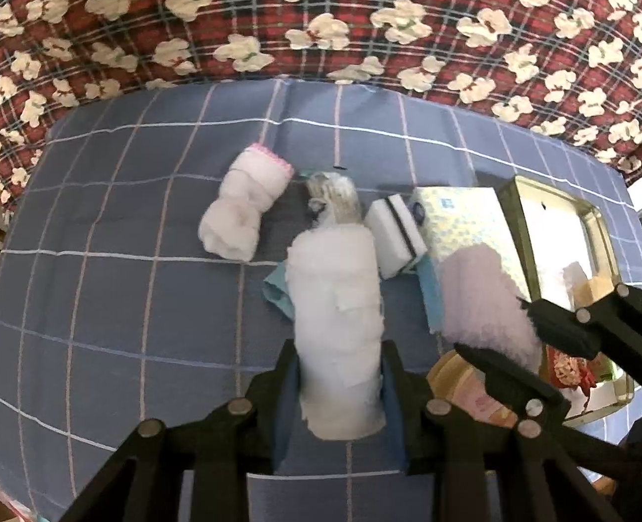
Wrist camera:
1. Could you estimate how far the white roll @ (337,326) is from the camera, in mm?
101
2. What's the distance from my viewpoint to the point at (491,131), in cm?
39.7
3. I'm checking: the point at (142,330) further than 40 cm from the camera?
No
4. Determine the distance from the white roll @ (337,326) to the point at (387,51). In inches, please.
15.0
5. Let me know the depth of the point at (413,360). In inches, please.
9.9
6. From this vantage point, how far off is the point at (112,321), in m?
0.233
